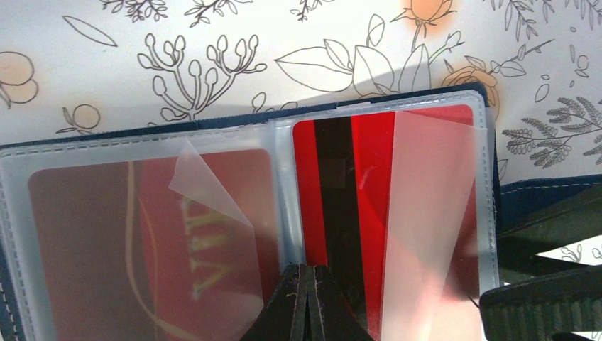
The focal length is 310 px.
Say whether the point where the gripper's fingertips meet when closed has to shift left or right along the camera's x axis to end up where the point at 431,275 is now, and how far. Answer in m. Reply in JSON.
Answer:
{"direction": "right", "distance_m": 0.039}

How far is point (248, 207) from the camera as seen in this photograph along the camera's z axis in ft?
0.284

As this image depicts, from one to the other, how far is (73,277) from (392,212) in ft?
0.291

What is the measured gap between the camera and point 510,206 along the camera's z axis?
119mm

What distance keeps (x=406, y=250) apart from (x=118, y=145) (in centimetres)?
8.9

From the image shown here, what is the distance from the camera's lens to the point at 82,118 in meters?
0.085

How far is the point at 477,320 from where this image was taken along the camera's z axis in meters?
0.098

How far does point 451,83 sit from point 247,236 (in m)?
0.089

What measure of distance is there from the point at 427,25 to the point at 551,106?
0.063 m

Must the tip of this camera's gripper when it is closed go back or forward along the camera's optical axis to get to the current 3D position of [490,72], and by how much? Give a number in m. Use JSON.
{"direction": "forward", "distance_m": 0.019}

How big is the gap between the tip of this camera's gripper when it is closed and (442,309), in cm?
4.4

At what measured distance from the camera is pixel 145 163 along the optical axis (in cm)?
8.0

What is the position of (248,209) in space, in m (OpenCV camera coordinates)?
(-0.015, 0.011, 0.086)

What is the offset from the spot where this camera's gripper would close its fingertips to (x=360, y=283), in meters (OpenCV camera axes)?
(0.016, 0.001, 0.001)

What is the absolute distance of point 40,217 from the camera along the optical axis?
78mm

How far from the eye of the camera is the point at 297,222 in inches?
3.69

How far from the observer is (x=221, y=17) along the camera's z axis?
9.1cm

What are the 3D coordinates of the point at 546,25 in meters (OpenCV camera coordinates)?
(0.095, -0.056, 0.118)

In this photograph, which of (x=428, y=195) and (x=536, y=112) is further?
(x=536, y=112)

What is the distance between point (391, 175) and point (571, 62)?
98 mm

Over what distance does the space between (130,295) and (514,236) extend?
11.9cm

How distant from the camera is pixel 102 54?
0.277 ft

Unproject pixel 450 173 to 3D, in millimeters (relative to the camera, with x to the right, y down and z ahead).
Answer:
(45, 1, 92)

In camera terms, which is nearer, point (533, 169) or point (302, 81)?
point (302, 81)

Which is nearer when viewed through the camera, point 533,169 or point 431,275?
point 431,275
